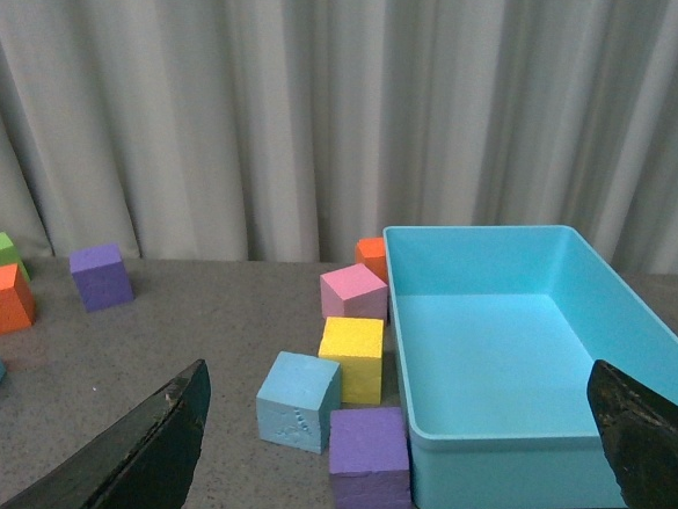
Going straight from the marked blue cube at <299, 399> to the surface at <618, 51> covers twenty-three inches.
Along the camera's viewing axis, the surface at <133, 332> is twenty-three inches out.
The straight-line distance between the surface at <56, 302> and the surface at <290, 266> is thirteen inches.
